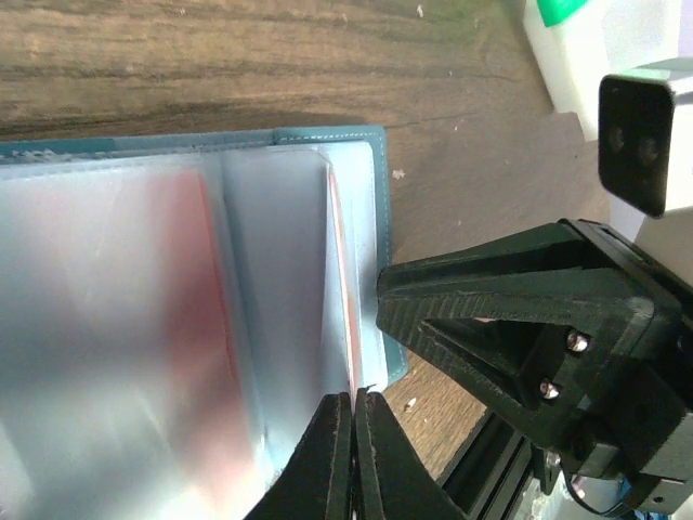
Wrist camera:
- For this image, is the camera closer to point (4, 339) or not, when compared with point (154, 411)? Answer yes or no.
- Yes
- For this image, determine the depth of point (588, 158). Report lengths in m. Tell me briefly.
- 0.455 meters from the camera.
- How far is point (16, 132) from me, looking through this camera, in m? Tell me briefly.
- 0.083 meters, roughly.
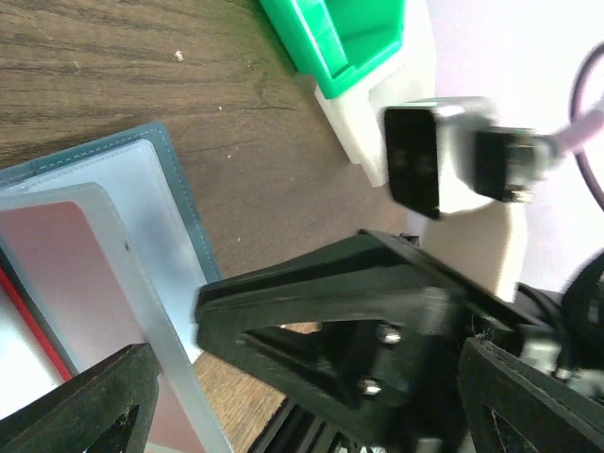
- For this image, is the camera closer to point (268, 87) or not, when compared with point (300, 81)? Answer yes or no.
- Yes
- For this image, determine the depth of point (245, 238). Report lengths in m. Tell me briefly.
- 0.229 meters from the camera.
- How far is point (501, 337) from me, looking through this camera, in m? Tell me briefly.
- 0.115 meters, roughly.
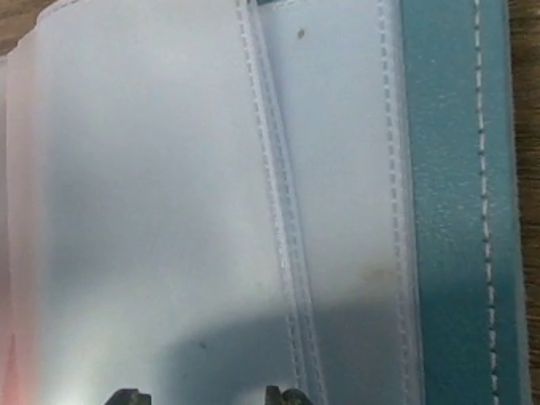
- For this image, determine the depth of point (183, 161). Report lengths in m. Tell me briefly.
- 0.099 meters from the camera.
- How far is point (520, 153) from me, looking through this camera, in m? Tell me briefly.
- 0.096 meters, roughly.
